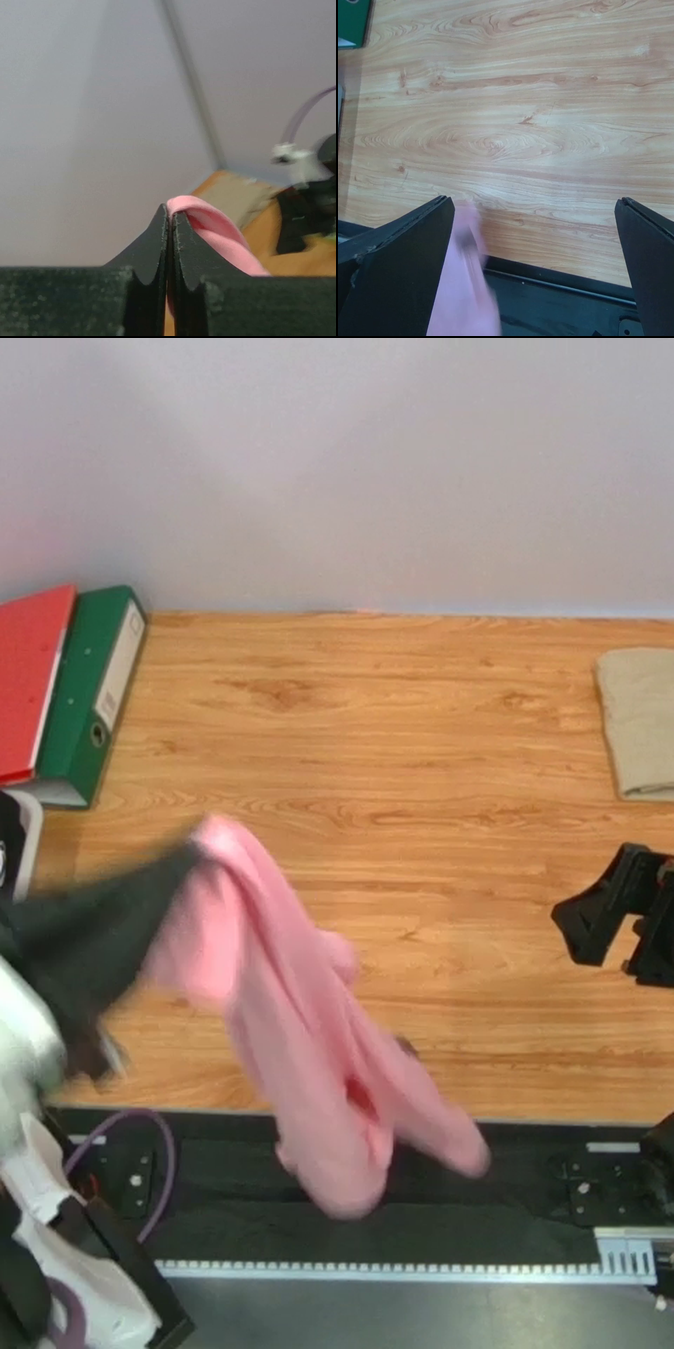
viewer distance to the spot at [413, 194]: 545mm
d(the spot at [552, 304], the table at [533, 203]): 137mm
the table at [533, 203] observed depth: 424mm
